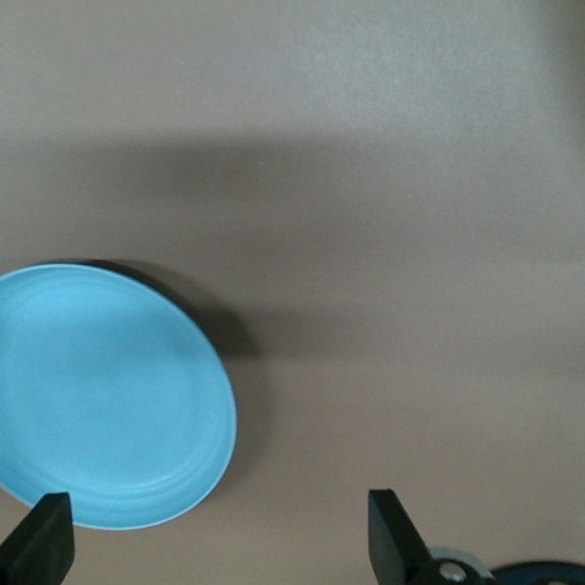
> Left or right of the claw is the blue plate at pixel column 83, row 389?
left
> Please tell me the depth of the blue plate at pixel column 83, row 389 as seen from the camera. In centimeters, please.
35.1 cm
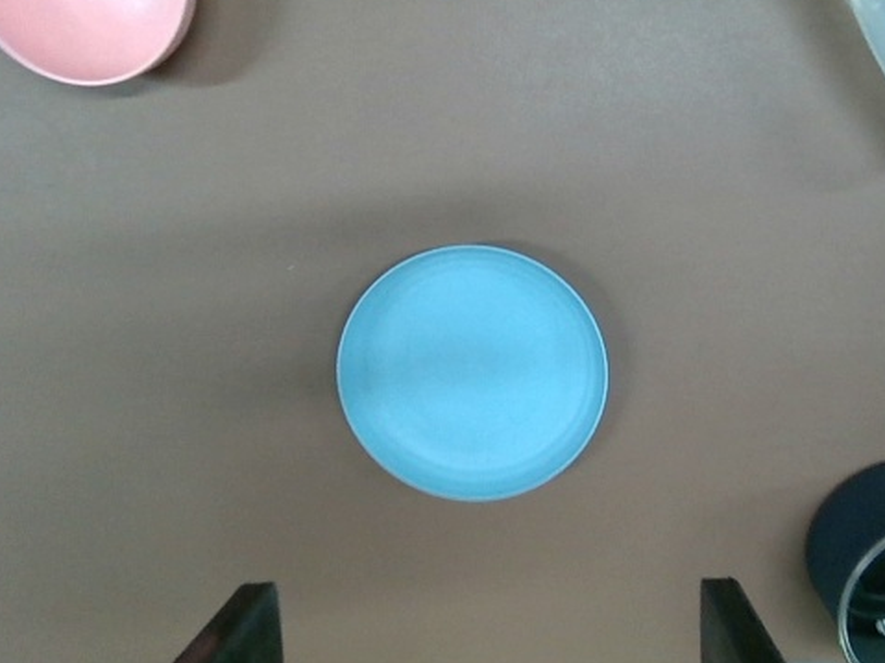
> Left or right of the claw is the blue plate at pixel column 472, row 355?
left
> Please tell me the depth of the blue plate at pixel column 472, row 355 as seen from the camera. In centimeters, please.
54.4 cm
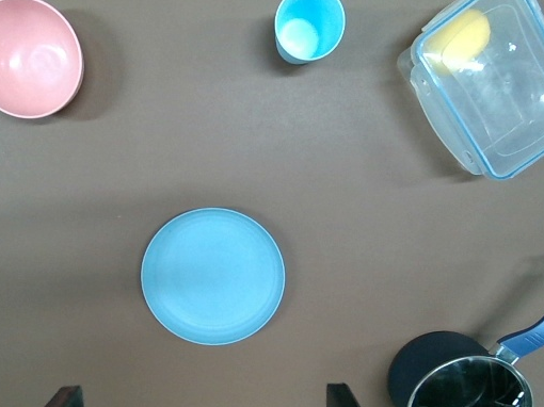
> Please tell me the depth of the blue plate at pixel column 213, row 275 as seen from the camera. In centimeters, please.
59.5 cm
